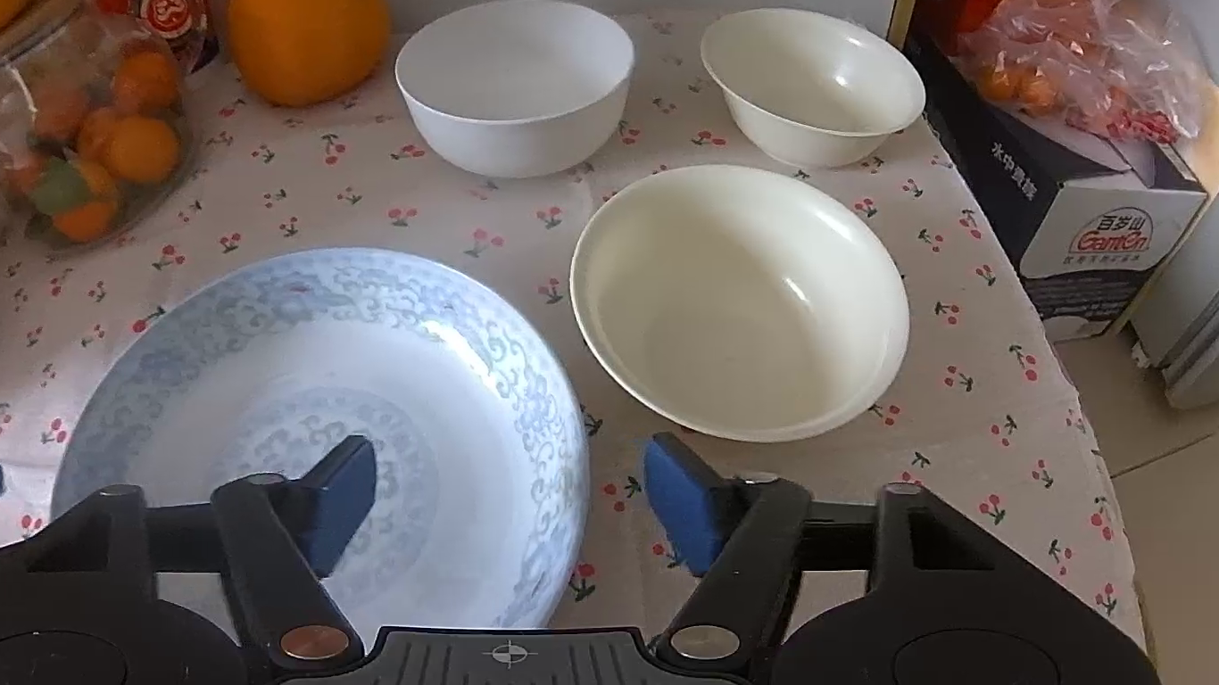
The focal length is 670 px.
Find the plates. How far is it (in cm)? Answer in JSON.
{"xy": [332, 413], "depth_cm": 22.6}
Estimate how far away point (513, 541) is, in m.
0.189
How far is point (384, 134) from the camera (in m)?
0.341
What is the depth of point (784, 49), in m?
0.324
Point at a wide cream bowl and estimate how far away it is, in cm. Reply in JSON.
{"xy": [739, 300], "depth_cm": 25.3}
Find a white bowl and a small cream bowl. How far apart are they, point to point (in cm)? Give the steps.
White bowl: at (513, 87), depth ≈ 34.1 cm
Small cream bowl: at (812, 87), depth ≈ 32.5 cm
Gap across the image ≈ 16.3 cm
Depth gap = 34.1 - 32.5 = 1.6 cm
Distance = sqrt(gap across the image^2 + depth gap^2) = sqrt(16.3^2 + 1.6^2) = 16.4 cm
